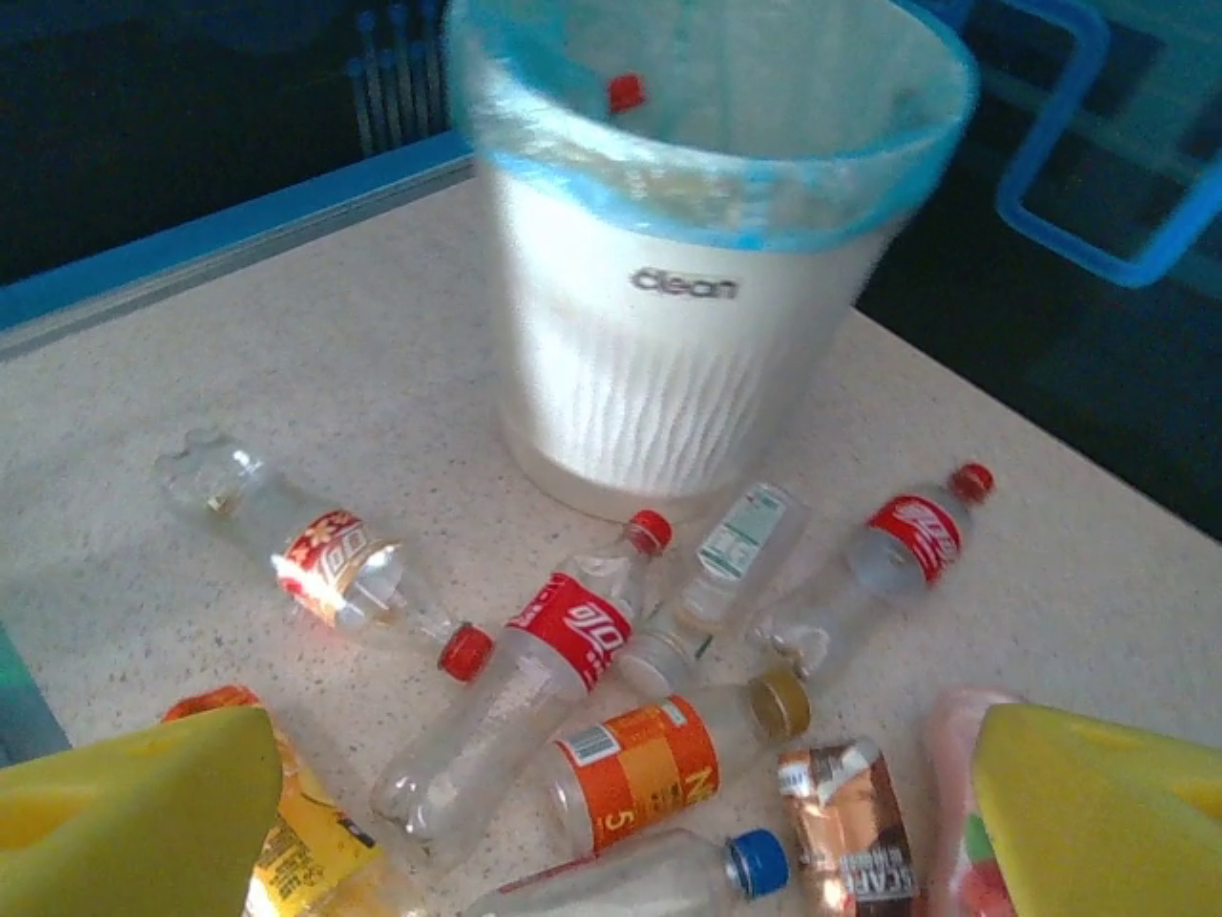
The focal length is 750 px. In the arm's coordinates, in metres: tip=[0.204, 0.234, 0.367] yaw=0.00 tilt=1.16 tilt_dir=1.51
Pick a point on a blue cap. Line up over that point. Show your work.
Blue cap: at (757, 862)
Where the gripper would land: below the picture
Offset right in the picture: about 0.108 m
Offset up in the picture: about 0.055 m
Picture right, in the arm's axes = (cos(yaw), sin(yaw)) = (cos(0.00), sin(0.00)) = (1.000, 0.000)
Picture up, in the arm's axes = (-sin(yaw), cos(yaw)) = (0.000, 1.000)
Move = offset right * picture right + offset up * picture up = 0.108 * (1.000, 0.000) + 0.055 * (0.000, 1.000) = (0.108, 0.055) m
Target = tip + move = (0.204, 0.234) + (0.108, 0.055) = (0.312, 0.289) m
Length of the move = sqrt(0.108^2 + 0.055^2) = 0.121 m
Already lined up (within 0.02 m)? 0.121 >= 0.02, so no
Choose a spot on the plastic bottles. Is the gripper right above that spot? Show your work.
Plastic bottles: at (556, 650)
Where the gripper would land: below the picture
Offset right in the picture: about 0.001 m
Offset up in the picture: about 0.156 m
Picture right, in the arm's axes = (cos(yaw), sin(yaw)) = (cos(0.00), sin(0.00)) = (1.000, 0.000)
Picture up, in the arm's axes = (-sin(yaw), cos(yaw)) = (0.000, 1.000)
Move = offset right * picture right + offset up * picture up = 0.001 * (1.000, 0.000) + 0.156 * (0.000, 1.000) = (0.001, 0.156) m
Target = tip + move = (0.204, 0.234) + (0.001, 0.156) = (0.205, 0.390) m
Length of the move = sqrt(0.001^2 + 0.156^2) = 0.156 m
Lined up (within 0.02 m)? 0.156 >= 0.02, so no
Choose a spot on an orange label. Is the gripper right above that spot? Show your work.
Orange label: at (640, 761)
Where the gripper would land: below the picture
Offset right in the picture: about 0.046 m
Offset up in the picture: about 0.097 m
Picture right, in the arm's axes = (cos(yaw), sin(yaw)) = (cos(0.00), sin(0.00)) = (1.000, 0.000)
Picture up, in the arm's axes = (-sin(yaw), cos(yaw)) = (0.000, 1.000)
Move = offset right * picture right + offset up * picture up = 0.046 * (1.000, 0.000) + 0.097 * (0.000, 1.000) = (0.046, 0.097) m
Target = tip + move = (0.204, 0.234) + (0.046, 0.097) = (0.250, 0.331) m
Length of the move = sqrt(0.046^2 + 0.097^2) = 0.107 m
Lined up (within 0.02 m)? 0.107 >= 0.02, so no
